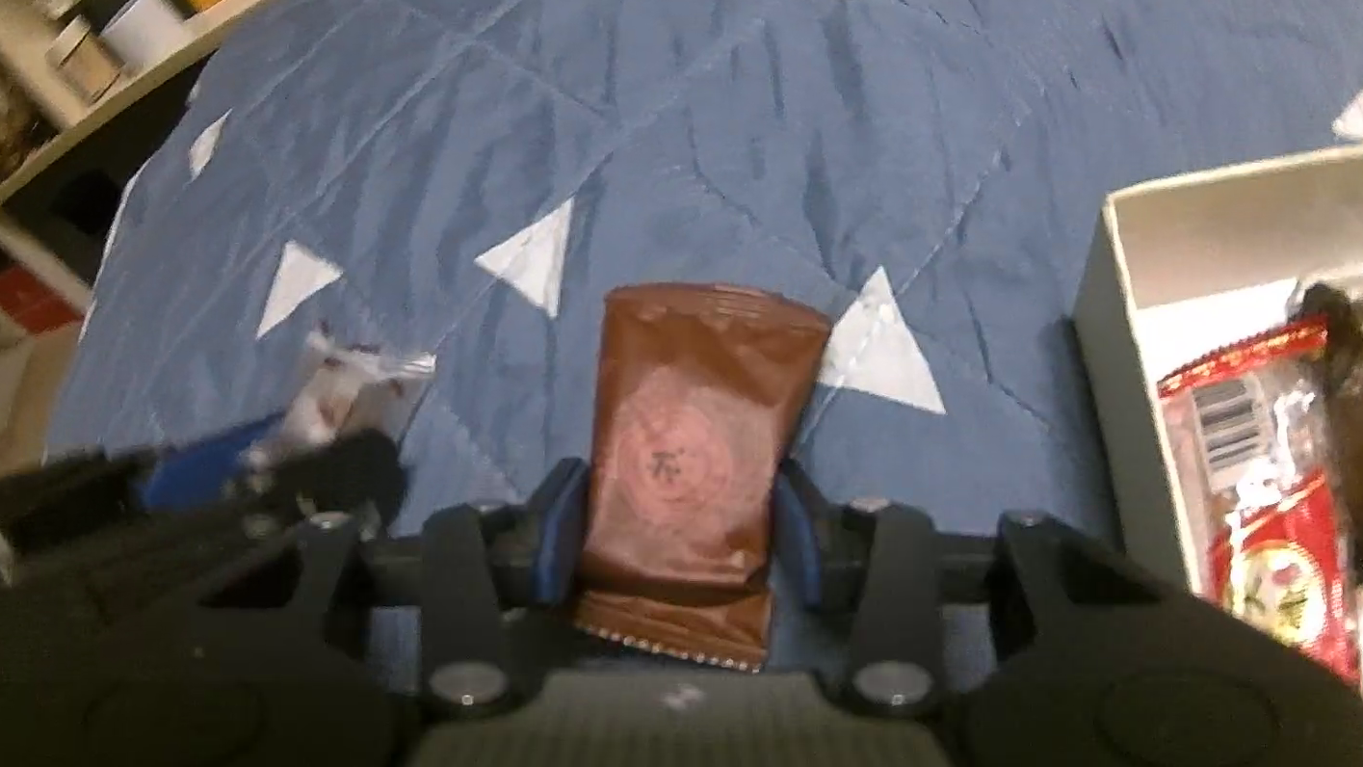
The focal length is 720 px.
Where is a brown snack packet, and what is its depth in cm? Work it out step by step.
Location: (682, 446)
Edge pixels: (652, 652), (724, 284)
Span in pixels = √((724 − 652)² + (652 − 284)²) = 375 px
Physical span ≈ 7.4 cm
Distance = focal length × physical span ÷ span in pixels = 720 × 7.4 ÷ 375 = 14.2 cm
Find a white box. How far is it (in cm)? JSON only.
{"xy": [1107, 274], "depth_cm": 13.4}
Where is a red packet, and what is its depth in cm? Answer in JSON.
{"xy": [1261, 506], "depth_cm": 10.8}
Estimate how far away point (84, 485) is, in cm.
13.6
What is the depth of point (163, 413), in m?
0.23
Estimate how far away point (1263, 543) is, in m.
0.10
